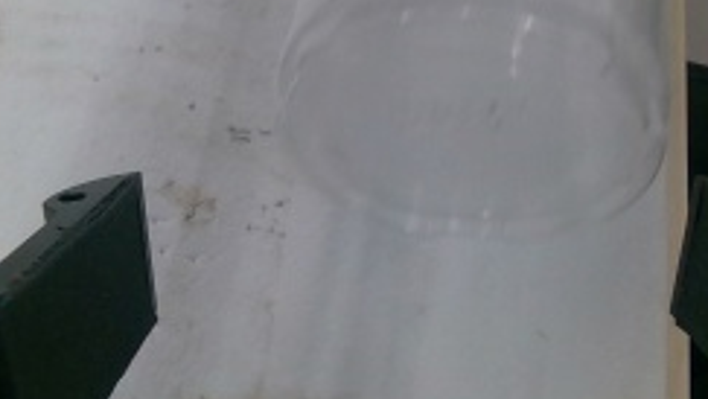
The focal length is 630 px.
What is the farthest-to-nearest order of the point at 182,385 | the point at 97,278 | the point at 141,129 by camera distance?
the point at 141,129 → the point at 182,385 → the point at 97,278

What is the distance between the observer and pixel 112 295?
9.3cm

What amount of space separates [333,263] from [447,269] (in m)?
0.041

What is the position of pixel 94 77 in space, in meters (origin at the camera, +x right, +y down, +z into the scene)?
(-0.097, -0.046, 0.237)

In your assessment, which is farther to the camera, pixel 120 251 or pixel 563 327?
pixel 563 327

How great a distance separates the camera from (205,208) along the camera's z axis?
0.227 metres

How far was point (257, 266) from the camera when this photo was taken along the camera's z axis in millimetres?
223

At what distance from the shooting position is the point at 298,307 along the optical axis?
0.220m

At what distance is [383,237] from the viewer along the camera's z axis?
22.8cm

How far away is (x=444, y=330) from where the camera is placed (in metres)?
0.221

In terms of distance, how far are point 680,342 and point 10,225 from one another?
0.243 m

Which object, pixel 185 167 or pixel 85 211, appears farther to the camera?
pixel 185 167

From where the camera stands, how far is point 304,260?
22.4 centimetres

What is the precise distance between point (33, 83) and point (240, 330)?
121 millimetres

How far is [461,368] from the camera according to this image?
218 millimetres

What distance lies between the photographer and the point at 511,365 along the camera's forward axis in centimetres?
22.0

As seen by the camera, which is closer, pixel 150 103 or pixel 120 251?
pixel 120 251

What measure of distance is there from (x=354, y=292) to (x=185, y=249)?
0.061m

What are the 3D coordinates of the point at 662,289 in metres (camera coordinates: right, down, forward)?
(0.114, 0.033, 0.232)

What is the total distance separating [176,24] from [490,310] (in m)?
0.160

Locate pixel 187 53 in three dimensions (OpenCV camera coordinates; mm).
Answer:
(-63, -56, 242)

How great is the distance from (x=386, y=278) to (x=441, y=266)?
2.0 cm

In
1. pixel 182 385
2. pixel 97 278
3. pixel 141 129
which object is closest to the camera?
pixel 97 278
